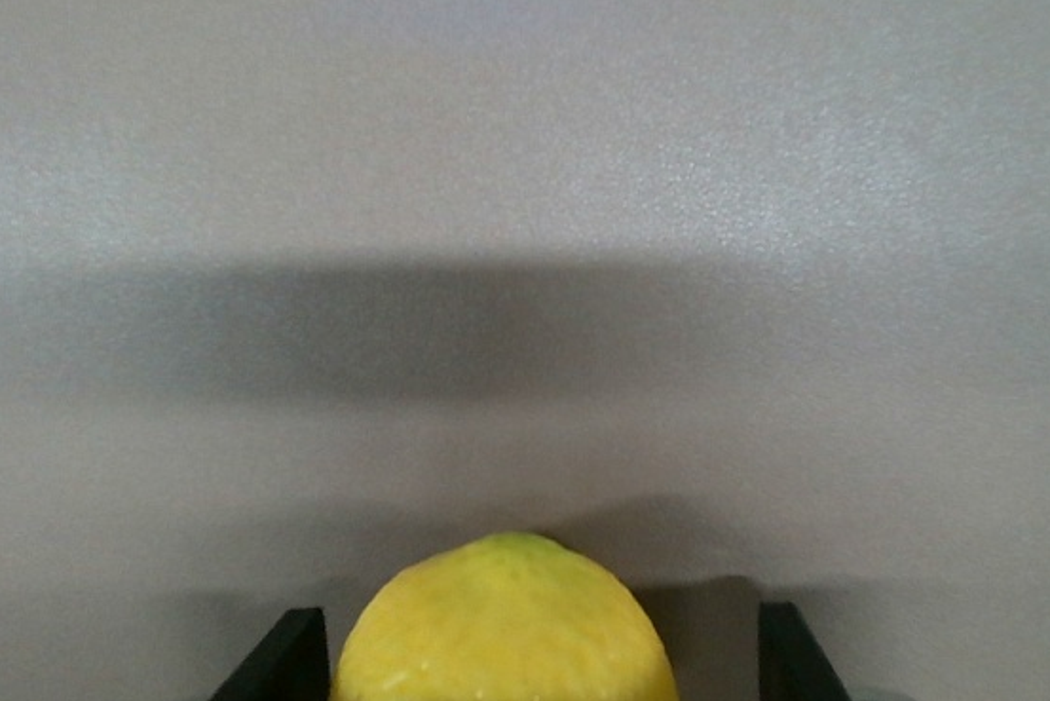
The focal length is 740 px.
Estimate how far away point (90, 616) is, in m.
0.16
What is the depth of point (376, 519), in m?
0.15
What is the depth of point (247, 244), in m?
0.15
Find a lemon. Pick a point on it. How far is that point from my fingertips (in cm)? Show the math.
Where the fingertips would meet: pixel (544, 616), depth ≈ 16.4 cm
Lemon: pixel (506, 677), depth ≈ 11.4 cm
Forward = object depth − fingertip depth = 11.4 − 16.4 = -5.0 cm
Right of the fingertips ≈ -0.3 cm
Down from the fingertips ≈ -0.9 cm
Distance = √(forward² + right² + down²) = √((-5.0)² + (-0.3)² + (-0.9)²) = 5.1 cm
